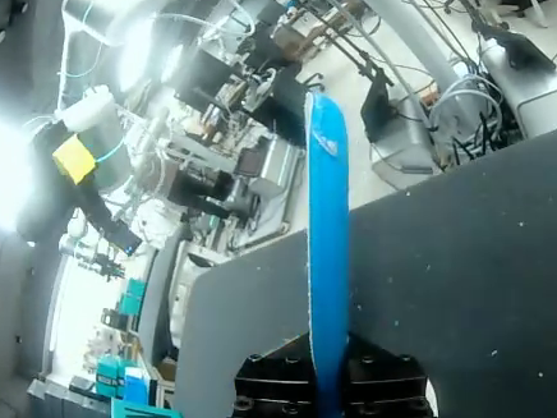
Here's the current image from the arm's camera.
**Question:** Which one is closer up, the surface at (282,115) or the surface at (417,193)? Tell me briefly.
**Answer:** It's the surface at (417,193).

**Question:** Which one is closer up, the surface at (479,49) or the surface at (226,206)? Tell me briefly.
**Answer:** It's the surface at (479,49).

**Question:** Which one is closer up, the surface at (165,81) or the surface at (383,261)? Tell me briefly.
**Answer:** It's the surface at (383,261).

